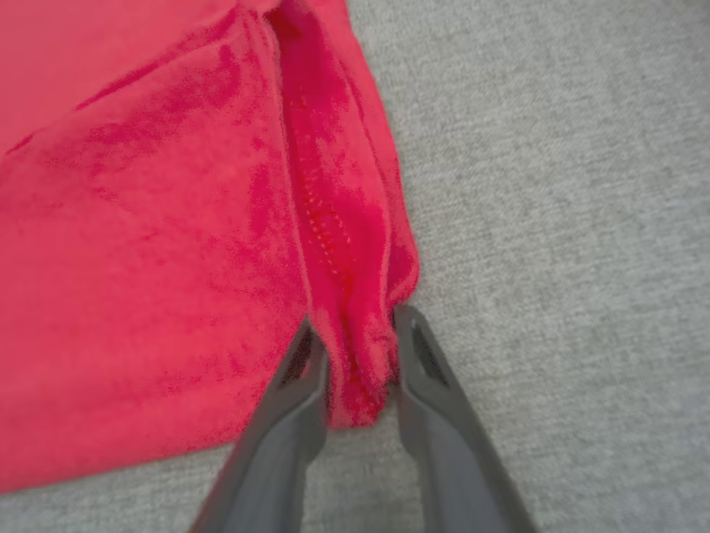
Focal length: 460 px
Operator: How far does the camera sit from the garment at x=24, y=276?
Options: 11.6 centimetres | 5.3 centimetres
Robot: 11.6 centimetres
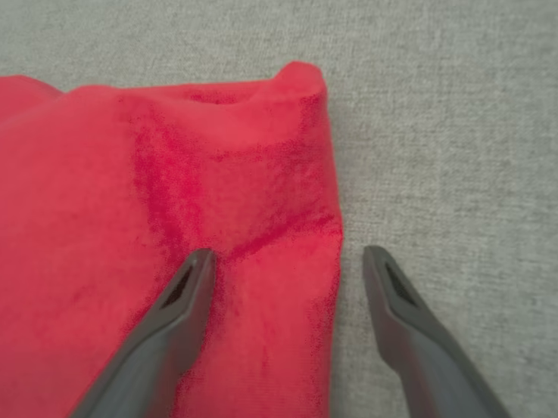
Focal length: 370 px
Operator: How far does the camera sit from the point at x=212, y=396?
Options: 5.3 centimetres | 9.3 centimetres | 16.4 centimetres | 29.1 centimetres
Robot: 9.3 centimetres
